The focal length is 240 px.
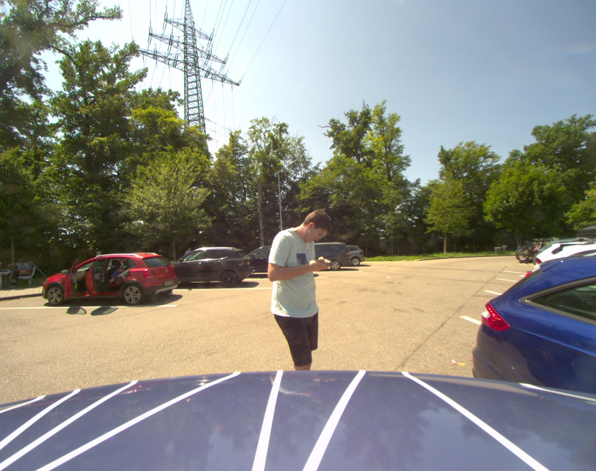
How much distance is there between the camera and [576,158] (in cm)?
4999

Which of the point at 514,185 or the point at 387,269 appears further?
the point at 514,185

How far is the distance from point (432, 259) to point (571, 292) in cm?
2327

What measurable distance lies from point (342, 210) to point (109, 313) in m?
26.0

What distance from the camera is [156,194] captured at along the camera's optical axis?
1648 centimetres

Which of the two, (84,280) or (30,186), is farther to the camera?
(30,186)

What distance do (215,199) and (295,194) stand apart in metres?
9.87

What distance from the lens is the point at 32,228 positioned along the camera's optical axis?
470 inches

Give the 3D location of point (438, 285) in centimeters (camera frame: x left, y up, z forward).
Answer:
(-539, -193, 970)

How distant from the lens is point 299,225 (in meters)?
28.4

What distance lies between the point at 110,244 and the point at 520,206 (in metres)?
38.3

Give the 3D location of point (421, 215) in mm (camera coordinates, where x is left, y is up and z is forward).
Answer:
(-17011, 2715, 35233)

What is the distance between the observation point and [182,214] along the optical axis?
15835 mm

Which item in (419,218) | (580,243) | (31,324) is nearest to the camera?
(31,324)

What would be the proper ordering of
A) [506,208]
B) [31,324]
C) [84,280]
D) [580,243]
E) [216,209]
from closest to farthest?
1. [31,324]
2. [84,280]
3. [580,243]
4. [216,209]
5. [506,208]

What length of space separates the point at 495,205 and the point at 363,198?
1346 cm

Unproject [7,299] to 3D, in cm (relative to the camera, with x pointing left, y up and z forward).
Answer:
(1010, -221, 760)

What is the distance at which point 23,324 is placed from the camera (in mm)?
5321

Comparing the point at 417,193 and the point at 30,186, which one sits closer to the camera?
the point at 30,186

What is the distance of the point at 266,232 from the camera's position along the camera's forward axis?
1061 inches

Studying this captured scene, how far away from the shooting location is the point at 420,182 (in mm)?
40220

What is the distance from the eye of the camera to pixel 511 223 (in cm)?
2671

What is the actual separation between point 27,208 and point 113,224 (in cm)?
886
